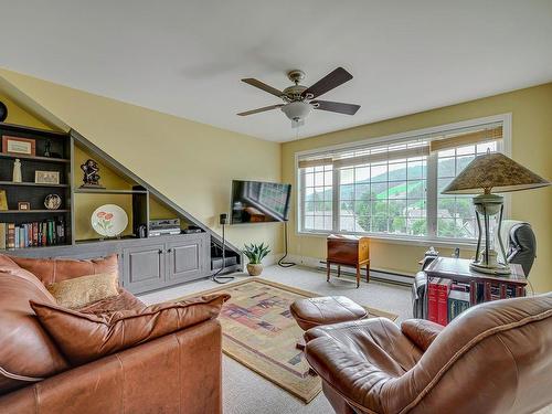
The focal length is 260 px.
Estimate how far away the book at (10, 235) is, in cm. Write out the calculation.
Edges: (10, 223), (10, 248)
True span ~ 26.5 cm
Span in the image = 248 - 223 = 25 px
Distance = focal length * true span / span in the image = 260 * 26.5 / 25 = 275.6 cm
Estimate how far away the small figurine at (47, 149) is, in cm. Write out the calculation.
Edges: (47, 140), (47, 157)
True span ~ 19.1 cm
Span in the image = 157 - 140 = 17 px
Distance = focal length * true span / span in the image = 260 * 19.1 / 17 = 292.1 cm
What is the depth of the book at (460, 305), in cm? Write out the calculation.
Edges: (451, 290), (451, 320)
True span ~ 22.9 cm
Span in the image = 320 - 290 = 30 px
Distance = focal length * true span / span in the image = 260 * 22.9 / 30 = 198.5 cm
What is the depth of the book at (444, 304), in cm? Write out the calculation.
Edges: (446, 278), (442, 324)
True span ~ 34.8 cm
Span in the image = sqrt((446 - 442)**2 + (324 - 278)**2) = 46 px
Distance = focal length * true span / span in the image = 260 * 34.8 / 46 = 196.7 cm
